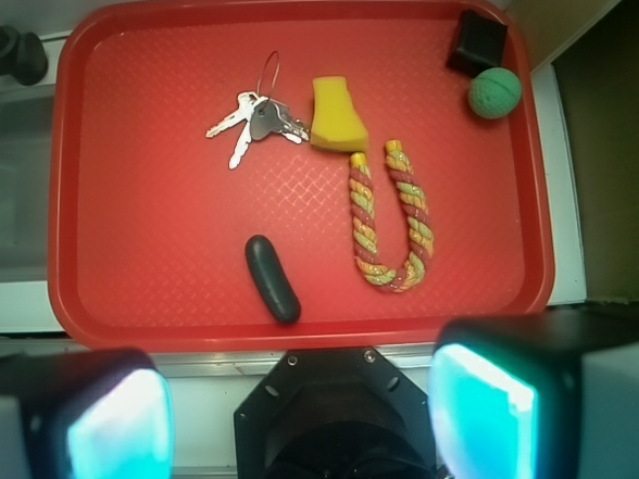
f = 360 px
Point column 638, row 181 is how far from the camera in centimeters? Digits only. 26.9
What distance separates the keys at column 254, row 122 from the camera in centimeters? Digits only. 30.9
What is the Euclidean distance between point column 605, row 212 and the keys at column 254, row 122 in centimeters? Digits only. 31.6
